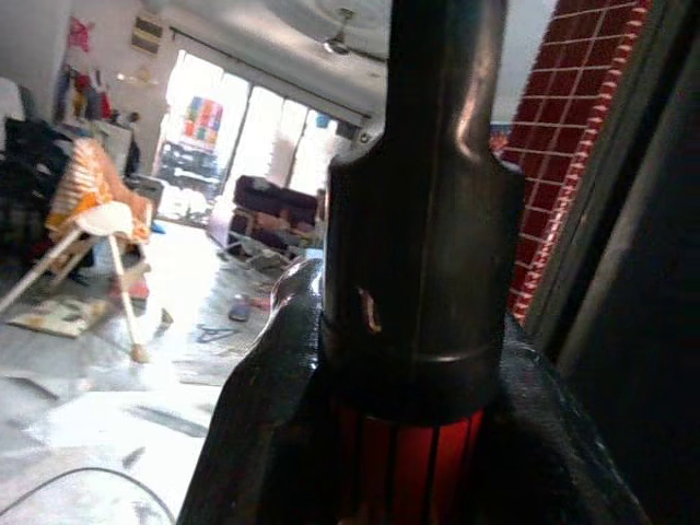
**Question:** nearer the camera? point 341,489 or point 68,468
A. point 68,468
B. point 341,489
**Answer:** B. point 341,489

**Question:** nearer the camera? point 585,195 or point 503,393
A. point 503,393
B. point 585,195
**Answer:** A. point 503,393

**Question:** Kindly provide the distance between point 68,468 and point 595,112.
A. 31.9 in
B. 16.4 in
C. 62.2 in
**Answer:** C. 62.2 in

